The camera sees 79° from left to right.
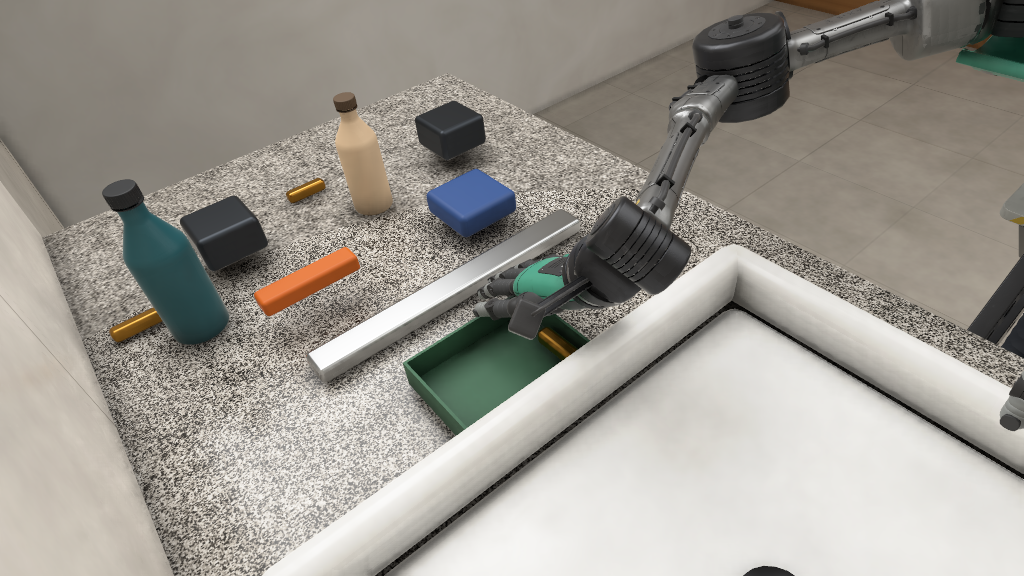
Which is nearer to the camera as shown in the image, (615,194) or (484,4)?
(615,194)

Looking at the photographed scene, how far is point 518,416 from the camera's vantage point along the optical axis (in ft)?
1.792

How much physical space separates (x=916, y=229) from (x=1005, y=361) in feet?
5.836

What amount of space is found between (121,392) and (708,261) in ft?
2.160

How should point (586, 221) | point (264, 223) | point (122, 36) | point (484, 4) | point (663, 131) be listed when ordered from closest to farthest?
1. point (586, 221)
2. point (264, 223)
3. point (122, 36)
4. point (484, 4)
5. point (663, 131)

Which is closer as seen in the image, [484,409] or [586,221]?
[484,409]

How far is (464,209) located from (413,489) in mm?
397

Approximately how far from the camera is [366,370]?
68.3 cm

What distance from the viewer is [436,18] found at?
2399 millimetres

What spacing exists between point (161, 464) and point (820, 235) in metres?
2.117

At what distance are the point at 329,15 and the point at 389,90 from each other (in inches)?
14.31

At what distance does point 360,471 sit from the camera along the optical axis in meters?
0.591

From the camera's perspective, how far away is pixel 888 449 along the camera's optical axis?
54.1 centimetres

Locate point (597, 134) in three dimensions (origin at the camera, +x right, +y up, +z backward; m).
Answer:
(0.380, 0.683, -2.783)

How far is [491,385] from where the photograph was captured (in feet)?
2.128

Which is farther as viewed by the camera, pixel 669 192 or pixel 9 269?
pixel 9 269

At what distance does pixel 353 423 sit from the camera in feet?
2.076

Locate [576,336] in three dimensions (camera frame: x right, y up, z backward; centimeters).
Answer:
(6.7, -5.1, -65.4)

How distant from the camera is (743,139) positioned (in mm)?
2651

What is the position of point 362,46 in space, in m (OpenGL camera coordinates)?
(-0.542, 0.875, -2.266)

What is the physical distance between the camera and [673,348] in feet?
2.197

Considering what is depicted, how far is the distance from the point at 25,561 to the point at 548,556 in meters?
0.339

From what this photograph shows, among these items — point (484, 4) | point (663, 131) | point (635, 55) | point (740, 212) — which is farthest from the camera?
point (635, 55)
